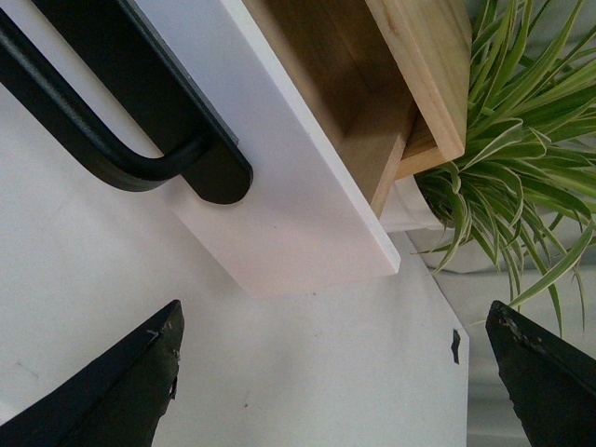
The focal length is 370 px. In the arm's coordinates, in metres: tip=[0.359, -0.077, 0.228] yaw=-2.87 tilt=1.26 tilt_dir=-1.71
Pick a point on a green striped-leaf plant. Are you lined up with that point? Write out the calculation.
Green striped-leaf plant: pixel (521, 140)
Spot straight below the gripper: (42, 376)
Gap right in the picture ≈ 0.194 m
Gap up in the picture ≈ 0.178 m
Picture right, in the arm's axes = (cos(yaw), sin(yaw)) = (cos(-2.87), sin(-2.87)) = (-0.963, -0.268)
Picture up, in the arm's axes = (-sin(yaw), cos(yaw)) = (0.268, -0.963)
Move = gap right · picture right + gap up · picture up = 0.194 · (-0.963, -0.268) + 0.178 · (0.268, -0.963) = (-0.139, -0.223) m
New position = tip + move = (0.359, -0.077) + (-0.139, -0.223) = (0.220, -0.300) m
Length of the move = √((-0.139)² + (-0.223)²) = 0.263 m
Lined up (within 0.02 m)? 0.263 ≥ 0.02, so no
